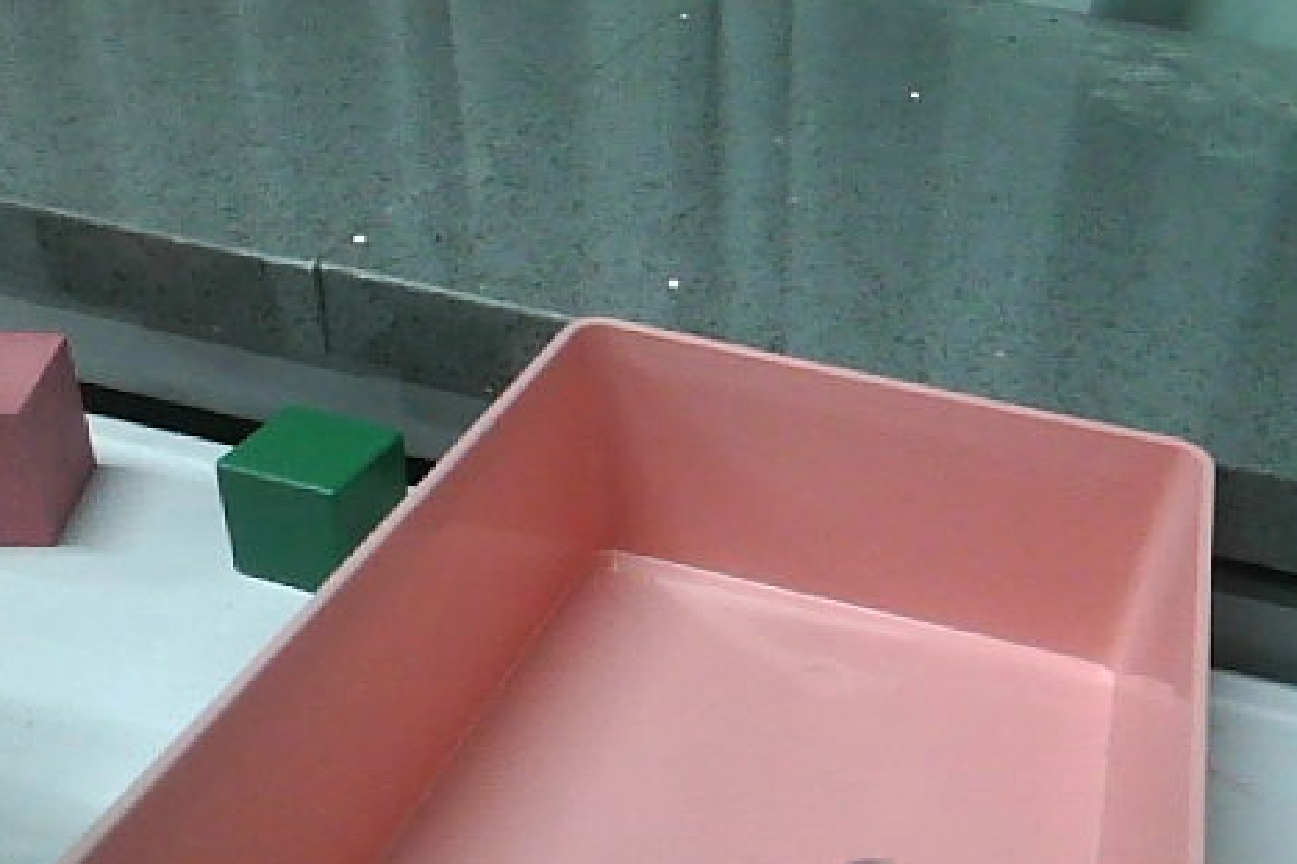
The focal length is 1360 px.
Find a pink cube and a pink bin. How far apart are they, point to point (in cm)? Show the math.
Pink cube: at (18, 429), depth ≈ 49.8 cm
Pink bin: at (729, 620), depth ≈ 53.7 cm
Gap across the image ≈ 26.3 cm
Depth gap = 53.7 - 49.8 = 3.9 cm
Straight-line distance = √(gap across the image² + depth gap²) = √(26.3² + 3.9²) = 26.6 cm
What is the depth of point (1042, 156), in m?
0.745
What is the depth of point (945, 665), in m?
0.532
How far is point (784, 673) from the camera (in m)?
0.517
